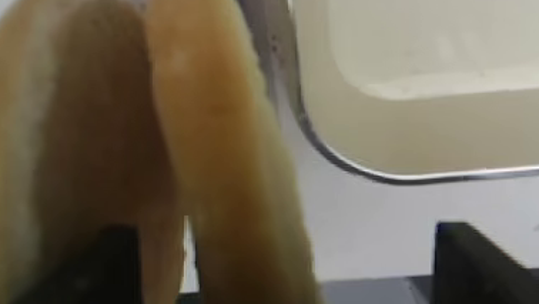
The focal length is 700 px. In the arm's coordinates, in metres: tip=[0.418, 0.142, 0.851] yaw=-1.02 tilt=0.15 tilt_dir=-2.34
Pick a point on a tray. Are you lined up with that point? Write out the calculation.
Tray: pixel (395, 154)
Spot straight below the gripper: (288, 275)
Gap right in the picture ~ 0.031 m
Gap up in the picture ~ -0.014 m, ignoring height (the point only appears above the landing spot because of the viewpoint)
Picture right, in the arm's axes = (cos(yaw), sin(yaw)) = (cos(-1.02), sin(-1.02)) = (0.523, -0.852)
Picture up, in the arm's axes = (-sin(yaw), cos(yaw)) = (0.852, 0.523)
Move = gap right * picture right + gap up * picture up = 0.031 * (0.523, -0.852) + (-0.014) * (0.852, 0.523) = (0.004, -0.034) m
Target = tip + move = (0.418, 0.142) + (0.004, -0.034) = (0.422, 0.108) m
Distance to move = sqrt(0.004**2 + (-0.034)**2) = 0.034 m
Lined up (within 0.02 m)? 0.034 >= 0.02, so no
